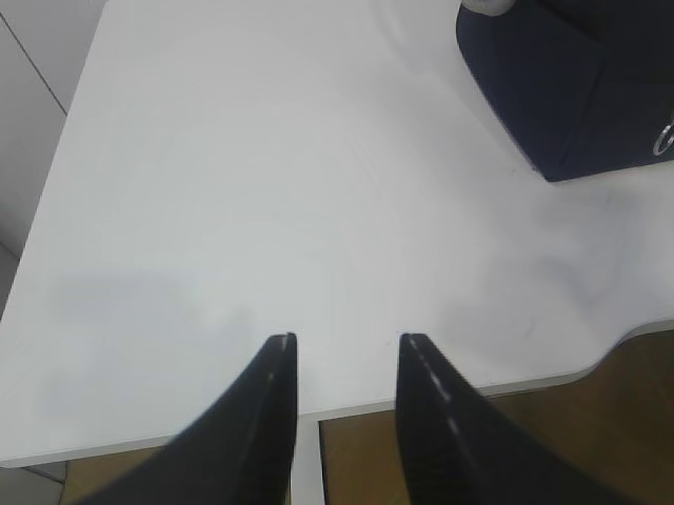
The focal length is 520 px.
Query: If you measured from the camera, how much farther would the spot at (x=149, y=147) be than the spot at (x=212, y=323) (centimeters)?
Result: 10.0
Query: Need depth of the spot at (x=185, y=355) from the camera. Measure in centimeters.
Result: 30.2
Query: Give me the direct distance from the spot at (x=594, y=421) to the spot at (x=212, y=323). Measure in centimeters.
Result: 79.2
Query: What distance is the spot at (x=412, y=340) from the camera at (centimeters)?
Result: 11.3
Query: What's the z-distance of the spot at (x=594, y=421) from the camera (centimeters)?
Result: 86.9
